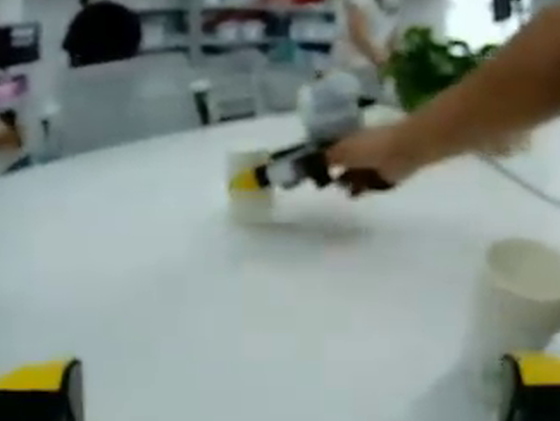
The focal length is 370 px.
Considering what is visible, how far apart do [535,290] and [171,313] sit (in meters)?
0.30

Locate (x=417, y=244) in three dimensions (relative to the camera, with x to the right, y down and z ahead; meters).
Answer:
(0.171, 0.042, 0.432)

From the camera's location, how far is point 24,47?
216.3cm

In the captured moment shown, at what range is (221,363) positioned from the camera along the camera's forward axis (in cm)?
27.3

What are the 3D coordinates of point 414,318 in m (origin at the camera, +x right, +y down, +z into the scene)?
(0.122, 0.098, 0.309)

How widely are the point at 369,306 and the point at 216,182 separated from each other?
417mm

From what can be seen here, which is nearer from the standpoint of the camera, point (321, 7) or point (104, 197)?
point (104, 197)

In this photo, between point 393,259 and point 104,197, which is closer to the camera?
point 393,259

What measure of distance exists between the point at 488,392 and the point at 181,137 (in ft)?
3.33

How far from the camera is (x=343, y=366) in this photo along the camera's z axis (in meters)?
0.27

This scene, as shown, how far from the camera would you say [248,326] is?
0.31 m

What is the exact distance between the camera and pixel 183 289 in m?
0.37

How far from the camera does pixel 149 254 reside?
0.43 meters

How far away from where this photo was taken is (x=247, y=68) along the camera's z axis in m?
3.15

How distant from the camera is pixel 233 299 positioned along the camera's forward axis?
13.78 inches

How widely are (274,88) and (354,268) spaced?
282.2cm

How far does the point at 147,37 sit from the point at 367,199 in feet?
16.57

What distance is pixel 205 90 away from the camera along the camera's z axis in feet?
9.45

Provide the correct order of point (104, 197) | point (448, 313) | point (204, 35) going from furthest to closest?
point (204, 35) > point (104, 197) > point (448, 313)

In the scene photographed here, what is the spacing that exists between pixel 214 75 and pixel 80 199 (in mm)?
2687

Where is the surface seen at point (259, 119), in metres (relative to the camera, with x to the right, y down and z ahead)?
(-0.070, -0.308, 1.230)

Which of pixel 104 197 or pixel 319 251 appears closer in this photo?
pixel 319 251

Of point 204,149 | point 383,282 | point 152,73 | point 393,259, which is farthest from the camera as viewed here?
point 152,73
